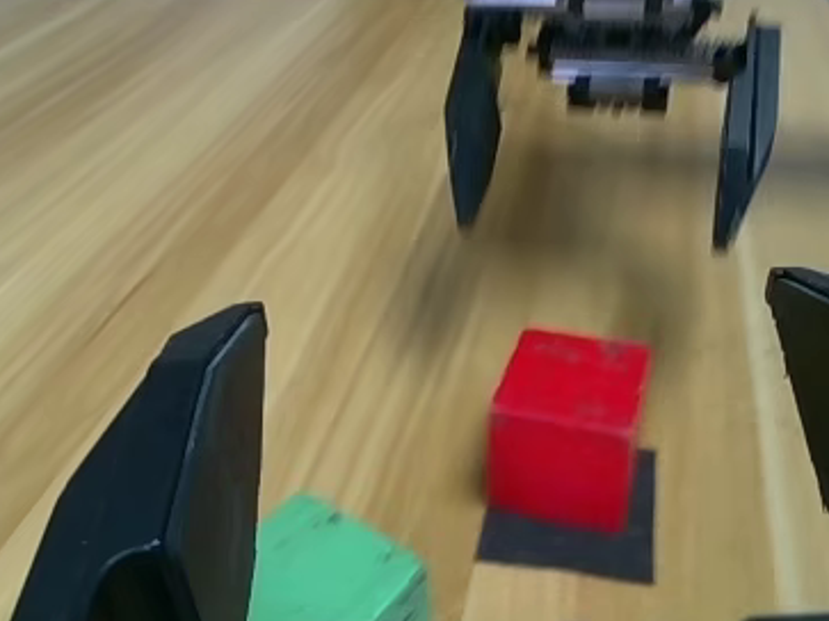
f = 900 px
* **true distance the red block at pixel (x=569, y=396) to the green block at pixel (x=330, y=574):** 8.5 cm
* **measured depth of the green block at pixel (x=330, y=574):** 20.0 cm
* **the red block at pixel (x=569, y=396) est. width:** 3.9 cm
